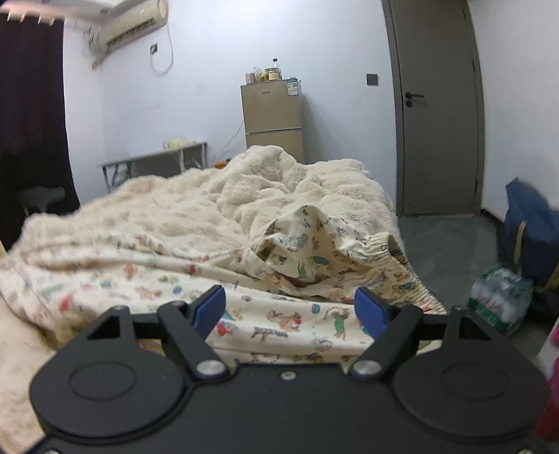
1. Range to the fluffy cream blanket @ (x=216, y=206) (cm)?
58.9 cm
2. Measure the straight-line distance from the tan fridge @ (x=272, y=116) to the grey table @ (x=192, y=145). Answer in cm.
75.1 cm
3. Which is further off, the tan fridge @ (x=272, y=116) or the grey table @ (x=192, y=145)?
the grey table
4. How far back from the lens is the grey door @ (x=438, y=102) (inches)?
66.2 in
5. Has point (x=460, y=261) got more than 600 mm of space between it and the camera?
yes
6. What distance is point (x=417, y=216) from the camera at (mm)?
2060 mm
